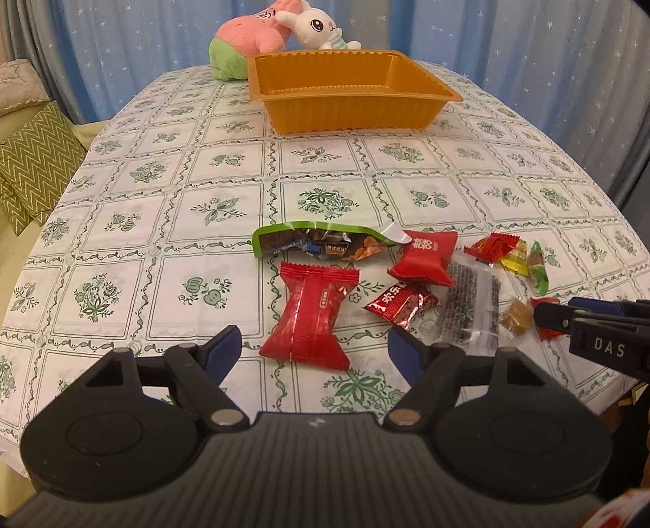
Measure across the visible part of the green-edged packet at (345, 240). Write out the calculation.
Real size ≈ 10.5 cm
Edges: (252, 239), (407, 242)
Apparent size = √((407 − 252)² + (242 − 239)²) = 155 px
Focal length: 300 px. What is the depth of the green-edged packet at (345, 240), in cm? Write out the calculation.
Distance from the camera = focal length × real size / apparent size = 300 × 10.5 / 155 = 20.3 cm
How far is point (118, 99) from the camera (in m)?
0.92
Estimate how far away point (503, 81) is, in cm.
72.1
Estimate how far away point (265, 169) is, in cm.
30.4
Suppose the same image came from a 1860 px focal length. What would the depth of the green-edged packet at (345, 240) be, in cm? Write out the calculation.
Distance from the camera = focal length × real size / apparent size = 1860 × 10.5 / 155 = 126.0 cm
